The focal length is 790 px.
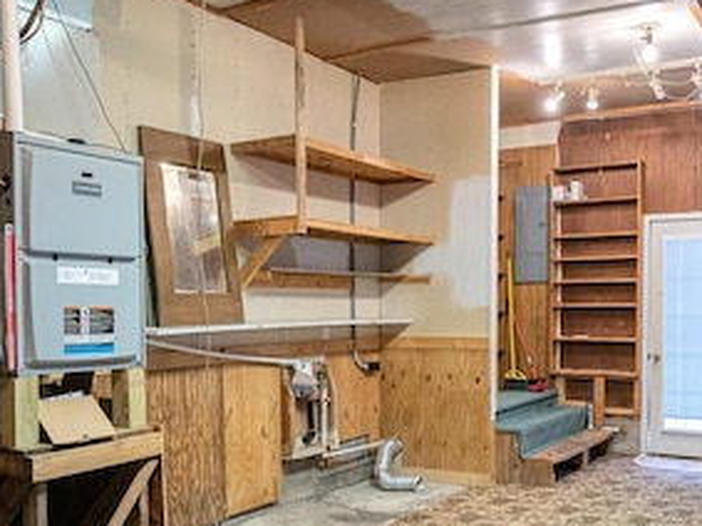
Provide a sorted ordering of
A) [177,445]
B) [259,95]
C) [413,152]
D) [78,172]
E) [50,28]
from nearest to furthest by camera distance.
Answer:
[78,172] < [50,28] < [177,445] < [259,95] < [413,152]

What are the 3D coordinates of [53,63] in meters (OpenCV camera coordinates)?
(-1.20, -0.80, 3.47)

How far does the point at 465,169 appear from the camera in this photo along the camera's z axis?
5.70 meters

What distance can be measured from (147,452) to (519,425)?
3279 mm

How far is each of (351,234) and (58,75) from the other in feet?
6.92

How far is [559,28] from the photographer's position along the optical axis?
15.9 feet

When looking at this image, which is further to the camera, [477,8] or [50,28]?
[477,8]

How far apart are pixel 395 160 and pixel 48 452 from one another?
387cm

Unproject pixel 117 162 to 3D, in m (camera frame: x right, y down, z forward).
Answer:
(-0.80, -0.34, 2.91)

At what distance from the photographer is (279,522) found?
4552mm

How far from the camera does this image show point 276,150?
4772 mm

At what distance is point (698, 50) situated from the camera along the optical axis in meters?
5.18

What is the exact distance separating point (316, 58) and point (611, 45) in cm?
196

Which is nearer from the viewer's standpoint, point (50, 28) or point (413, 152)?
point (50, 28)

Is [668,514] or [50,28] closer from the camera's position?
[50,28]

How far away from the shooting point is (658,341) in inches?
256

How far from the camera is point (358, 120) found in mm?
5933

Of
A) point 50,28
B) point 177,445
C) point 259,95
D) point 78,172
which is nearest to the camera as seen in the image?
point 78,172

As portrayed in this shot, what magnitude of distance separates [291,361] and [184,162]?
1.36 m

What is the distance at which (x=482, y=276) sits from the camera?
220 inches

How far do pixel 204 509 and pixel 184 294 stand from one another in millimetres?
1170

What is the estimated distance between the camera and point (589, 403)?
676cm

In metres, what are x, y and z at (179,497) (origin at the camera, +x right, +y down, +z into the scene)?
(-0.88, 1.23, 4.15)
